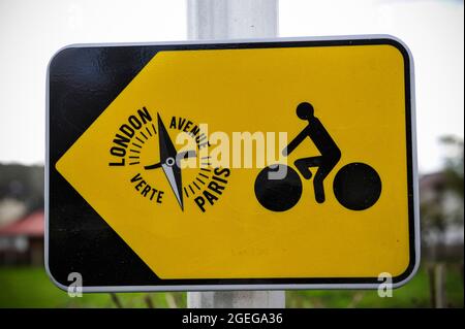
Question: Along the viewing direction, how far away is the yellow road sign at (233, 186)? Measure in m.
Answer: about 0.744 meters

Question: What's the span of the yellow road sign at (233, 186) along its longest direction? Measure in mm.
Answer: about 295 millimeters

